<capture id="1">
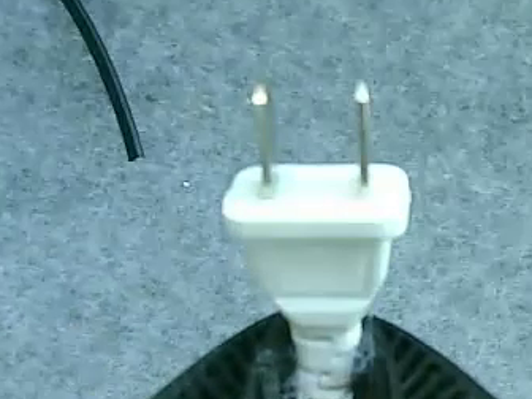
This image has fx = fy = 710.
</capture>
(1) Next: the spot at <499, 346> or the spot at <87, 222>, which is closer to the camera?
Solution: Pretty sure it's the spot at <87, 222>.
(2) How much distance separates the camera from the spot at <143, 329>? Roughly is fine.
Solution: 26 centimetres, roughly.
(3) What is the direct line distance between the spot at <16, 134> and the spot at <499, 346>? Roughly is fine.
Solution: 20 centimetres
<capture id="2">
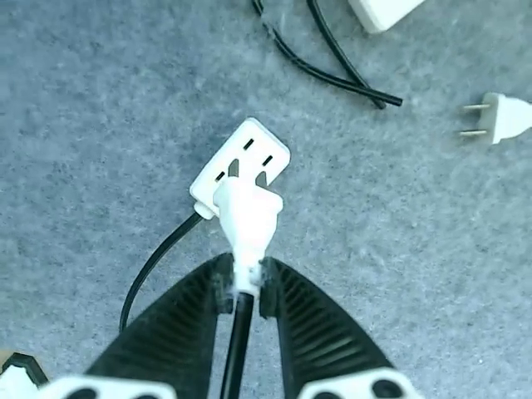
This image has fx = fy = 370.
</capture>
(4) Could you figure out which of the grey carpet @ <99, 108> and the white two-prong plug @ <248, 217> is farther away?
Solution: The grey carpet is further.
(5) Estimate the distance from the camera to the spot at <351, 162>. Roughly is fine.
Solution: The depth is 20 centimetres.
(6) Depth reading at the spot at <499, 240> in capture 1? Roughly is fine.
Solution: 28 centimetres or so.
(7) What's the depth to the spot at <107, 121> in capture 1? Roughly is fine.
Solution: Roughly 24 centimetres.
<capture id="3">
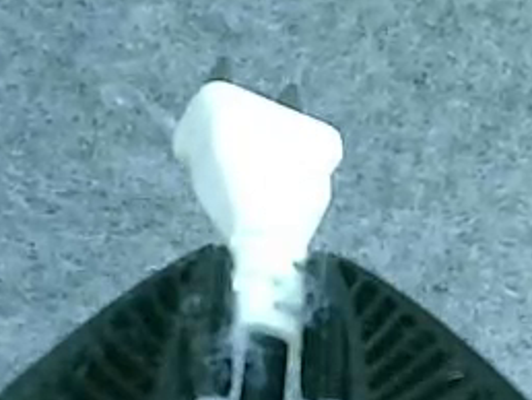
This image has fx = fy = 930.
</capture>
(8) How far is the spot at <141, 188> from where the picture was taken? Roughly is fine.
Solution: Close to 23 centimetres.
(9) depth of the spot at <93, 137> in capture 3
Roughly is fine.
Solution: That's 22 centimetres.
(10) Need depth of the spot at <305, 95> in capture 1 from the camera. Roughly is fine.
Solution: Approximately 25 centimetres.
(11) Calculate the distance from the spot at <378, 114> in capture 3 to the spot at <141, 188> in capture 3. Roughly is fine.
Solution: My estimate is 6 centimetres.
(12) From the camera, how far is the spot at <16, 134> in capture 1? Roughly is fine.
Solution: Roughly 24 centimetres from the viewpoint.
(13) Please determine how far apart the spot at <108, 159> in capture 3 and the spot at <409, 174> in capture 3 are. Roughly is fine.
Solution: Around 7 centimetres, point to point.
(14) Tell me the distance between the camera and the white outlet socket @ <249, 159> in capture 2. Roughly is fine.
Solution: About 18 centimetres.
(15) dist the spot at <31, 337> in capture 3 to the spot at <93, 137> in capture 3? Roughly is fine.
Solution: The distance is about 5 centimetres.
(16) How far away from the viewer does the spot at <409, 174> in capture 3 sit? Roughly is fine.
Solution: Its depth is about 23 centimetres.
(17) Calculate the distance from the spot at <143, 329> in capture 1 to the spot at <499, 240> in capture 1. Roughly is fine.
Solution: That's roughly 14 centimetres.
